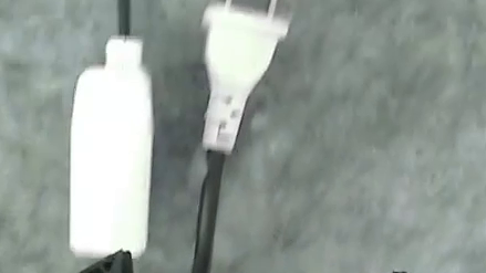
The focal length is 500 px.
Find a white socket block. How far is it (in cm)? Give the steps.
Location: (111, 159)
Edge pixels: (70, 146), (151, 147)
Span in the image = √((151 - 70)² + (147 - 146)²) = 81 px
Actual span ≈ 2.3 cm
Depth = focal length · actual span / span in the image = 500 · 2.3 / 81 = 14.2 cm
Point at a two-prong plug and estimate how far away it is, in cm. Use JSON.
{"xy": [241, 39], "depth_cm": 15.2}
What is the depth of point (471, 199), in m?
0.18
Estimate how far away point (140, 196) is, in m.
0.15
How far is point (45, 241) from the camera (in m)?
0.17
